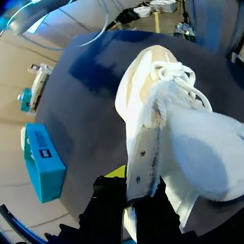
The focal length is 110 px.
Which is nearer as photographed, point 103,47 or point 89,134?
point 89,134

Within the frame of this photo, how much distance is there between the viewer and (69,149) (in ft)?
1.308

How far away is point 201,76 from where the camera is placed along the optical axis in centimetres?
19.3

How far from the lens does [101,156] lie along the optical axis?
31.2 cm

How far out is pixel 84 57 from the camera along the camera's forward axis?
43.8cm

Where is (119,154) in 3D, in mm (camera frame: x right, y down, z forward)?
(-8, 88, 281)

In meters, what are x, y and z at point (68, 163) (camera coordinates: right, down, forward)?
(-0.235, 0.176, 0.399)

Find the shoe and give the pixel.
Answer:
(172,127)

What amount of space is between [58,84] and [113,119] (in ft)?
1.588

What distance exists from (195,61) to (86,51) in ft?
1.596

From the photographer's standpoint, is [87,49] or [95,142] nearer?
[95,142]

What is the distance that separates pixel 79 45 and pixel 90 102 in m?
0.464

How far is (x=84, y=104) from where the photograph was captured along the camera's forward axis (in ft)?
1.233

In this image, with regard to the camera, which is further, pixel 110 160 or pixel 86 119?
pixel 86 119

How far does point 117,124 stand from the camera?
11.60 inches

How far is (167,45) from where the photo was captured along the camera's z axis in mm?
245

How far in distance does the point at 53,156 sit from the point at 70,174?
0.119m

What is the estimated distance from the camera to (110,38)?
0.371 m
